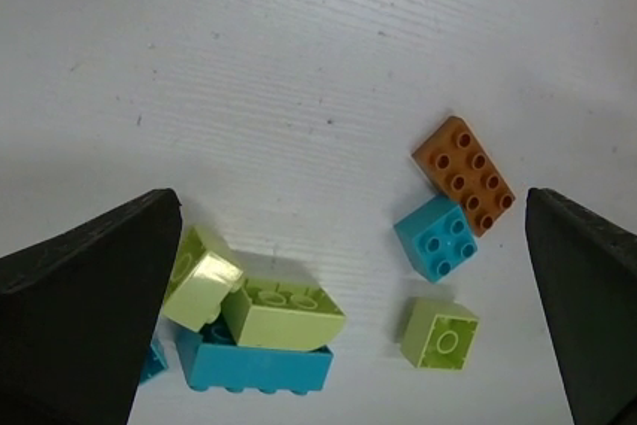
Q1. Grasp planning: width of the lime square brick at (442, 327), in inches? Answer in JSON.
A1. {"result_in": 1.5}

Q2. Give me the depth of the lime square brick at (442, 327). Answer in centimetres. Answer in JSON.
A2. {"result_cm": 31.2}

